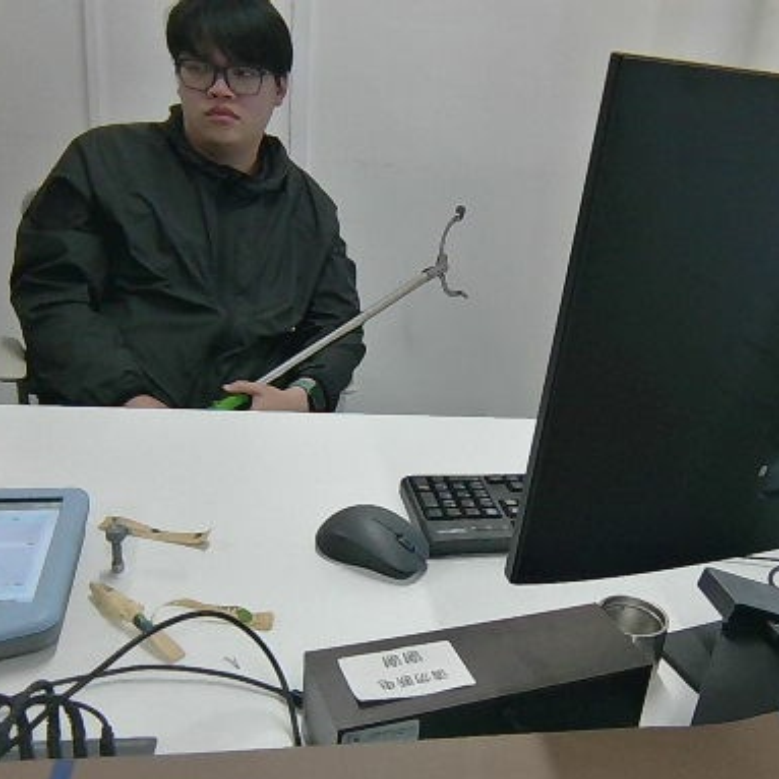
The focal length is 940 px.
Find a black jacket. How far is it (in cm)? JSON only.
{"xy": [171, 275], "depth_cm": 150.2}
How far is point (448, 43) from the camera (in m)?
2.12
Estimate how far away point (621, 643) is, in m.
0.67
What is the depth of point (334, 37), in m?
2.06
